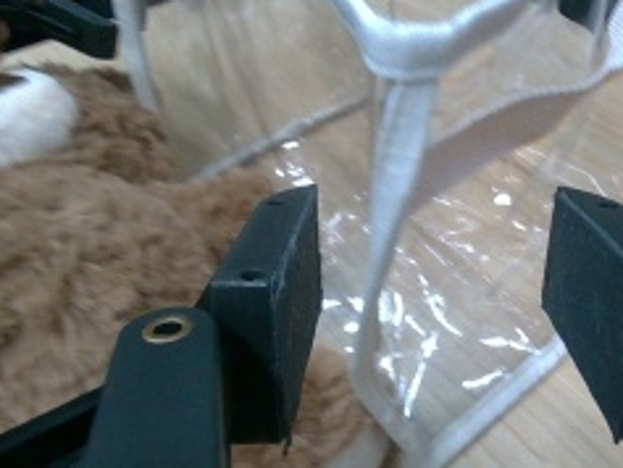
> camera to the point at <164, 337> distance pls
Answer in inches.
2.8 in.
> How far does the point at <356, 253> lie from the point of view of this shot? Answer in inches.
Maybe 13.3 in.
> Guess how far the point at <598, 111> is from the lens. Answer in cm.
The depth is 40.6 cm.
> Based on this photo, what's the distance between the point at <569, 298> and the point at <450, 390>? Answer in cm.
19.1 cm or so.
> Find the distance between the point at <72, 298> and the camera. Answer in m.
Maybe 0.210 m.
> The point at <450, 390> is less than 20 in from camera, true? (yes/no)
Yes
